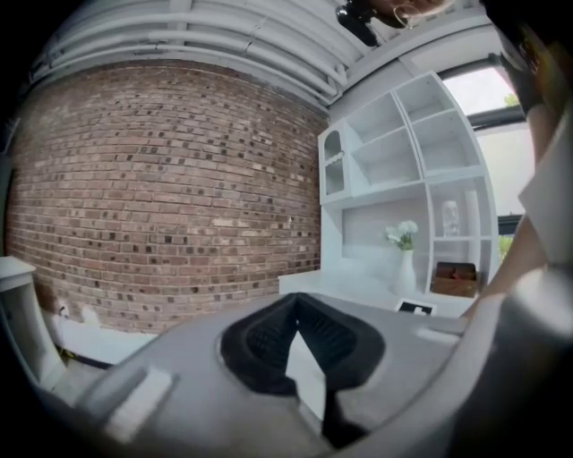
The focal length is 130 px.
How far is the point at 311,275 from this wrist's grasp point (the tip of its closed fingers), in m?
0.794

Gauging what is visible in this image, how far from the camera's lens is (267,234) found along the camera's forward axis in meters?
0.892

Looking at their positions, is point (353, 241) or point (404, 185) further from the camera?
point (353, 241)

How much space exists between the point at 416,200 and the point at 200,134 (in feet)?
4.618

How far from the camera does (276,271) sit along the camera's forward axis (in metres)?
0.916

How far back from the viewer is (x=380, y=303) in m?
0.415

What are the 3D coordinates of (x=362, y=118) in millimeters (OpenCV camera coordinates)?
(499, -782, 750)

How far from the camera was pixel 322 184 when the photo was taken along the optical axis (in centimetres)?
98.0

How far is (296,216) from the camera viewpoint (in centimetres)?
102.5

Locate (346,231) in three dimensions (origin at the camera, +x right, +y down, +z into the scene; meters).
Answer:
(0.457, 0.039, 1.091)

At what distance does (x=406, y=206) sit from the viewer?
70.0 cm

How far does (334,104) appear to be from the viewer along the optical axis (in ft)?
4.104

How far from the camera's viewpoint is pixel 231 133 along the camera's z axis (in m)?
0.760

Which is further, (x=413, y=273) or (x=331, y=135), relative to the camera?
(x=331, y=135)

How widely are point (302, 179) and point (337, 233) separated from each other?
0.523m

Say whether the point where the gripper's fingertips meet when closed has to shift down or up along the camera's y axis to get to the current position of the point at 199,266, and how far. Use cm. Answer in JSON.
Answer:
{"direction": "down", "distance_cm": 17.1}

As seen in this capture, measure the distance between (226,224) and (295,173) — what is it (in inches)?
25.43

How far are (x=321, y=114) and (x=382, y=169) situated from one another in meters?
1.031

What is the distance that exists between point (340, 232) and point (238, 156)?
3.136 ft

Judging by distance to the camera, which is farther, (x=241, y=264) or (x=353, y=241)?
(x=353, y=241)

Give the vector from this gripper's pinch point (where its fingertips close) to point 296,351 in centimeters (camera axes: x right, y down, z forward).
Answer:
(0.5, 35.7, 23.9)

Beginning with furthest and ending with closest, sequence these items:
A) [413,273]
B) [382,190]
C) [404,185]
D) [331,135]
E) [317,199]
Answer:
[317,199], [331,135], [382,190], [404,185], [413,273]

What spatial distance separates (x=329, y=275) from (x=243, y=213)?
0.684 metres

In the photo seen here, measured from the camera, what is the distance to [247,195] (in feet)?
2.712

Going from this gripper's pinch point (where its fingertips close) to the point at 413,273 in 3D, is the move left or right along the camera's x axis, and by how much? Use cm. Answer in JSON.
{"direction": "right", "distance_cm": 49.9}

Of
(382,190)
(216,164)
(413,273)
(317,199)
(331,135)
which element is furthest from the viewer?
(317,199)

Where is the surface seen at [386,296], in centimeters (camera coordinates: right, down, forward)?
(40.0, 30.0, 47.0)
